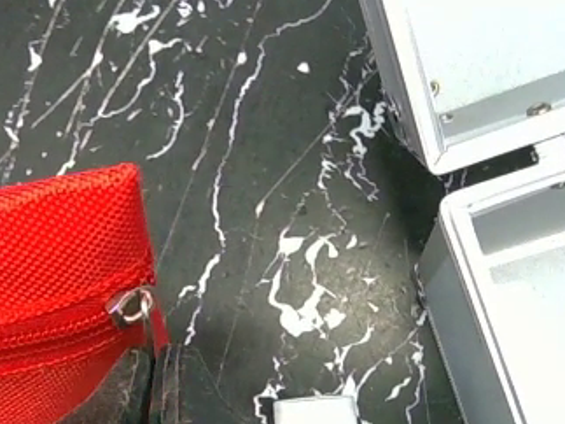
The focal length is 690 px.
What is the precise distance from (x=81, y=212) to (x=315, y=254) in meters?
0.170

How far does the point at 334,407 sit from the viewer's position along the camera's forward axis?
23.1cm

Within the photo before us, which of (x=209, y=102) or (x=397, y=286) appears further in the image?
(x=209, y=102)

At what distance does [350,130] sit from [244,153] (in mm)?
44

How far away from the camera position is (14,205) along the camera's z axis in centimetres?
11.0

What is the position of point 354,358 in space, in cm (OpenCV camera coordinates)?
(2.7, 5.6, 26.6)

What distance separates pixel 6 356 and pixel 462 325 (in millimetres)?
116

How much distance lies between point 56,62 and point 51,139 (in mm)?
36

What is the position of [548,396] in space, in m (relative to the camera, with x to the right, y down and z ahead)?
(0.094, 0.066, 0.253)

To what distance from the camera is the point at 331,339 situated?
268 millimetres

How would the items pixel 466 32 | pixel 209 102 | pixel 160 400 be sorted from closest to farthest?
pixel 160 400, pixel 466 32, pixel 209 102

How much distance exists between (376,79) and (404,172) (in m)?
0.040

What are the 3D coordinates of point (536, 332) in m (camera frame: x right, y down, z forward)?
(0.091, 0.044, 0.258)

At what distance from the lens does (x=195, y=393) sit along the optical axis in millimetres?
107

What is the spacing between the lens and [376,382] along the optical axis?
263mm

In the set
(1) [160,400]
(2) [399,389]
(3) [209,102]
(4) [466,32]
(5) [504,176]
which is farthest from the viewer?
(3) [209,102]

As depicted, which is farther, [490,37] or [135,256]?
[490,37]

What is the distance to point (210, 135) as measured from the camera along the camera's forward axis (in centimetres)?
29.2

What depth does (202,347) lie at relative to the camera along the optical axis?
274 mm

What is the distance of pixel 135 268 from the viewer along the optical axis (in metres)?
0.125

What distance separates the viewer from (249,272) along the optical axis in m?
0.278

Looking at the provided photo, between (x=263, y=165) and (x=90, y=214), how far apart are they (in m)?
0.175
